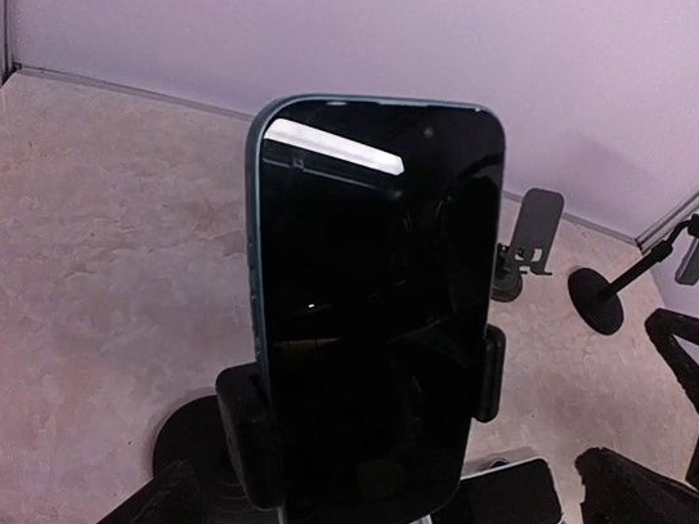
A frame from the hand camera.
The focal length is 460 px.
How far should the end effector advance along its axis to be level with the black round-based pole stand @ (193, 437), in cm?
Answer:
Estimated 14 centimetres.
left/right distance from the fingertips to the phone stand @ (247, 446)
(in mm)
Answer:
37 millimetres to the left, roughly.
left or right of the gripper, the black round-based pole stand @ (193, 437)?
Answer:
The black round-based pole stand @ (193, 437)? left.
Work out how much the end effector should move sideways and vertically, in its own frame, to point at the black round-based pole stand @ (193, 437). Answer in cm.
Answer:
You'd move 14 centimetres to the left and 15 centimetres down.
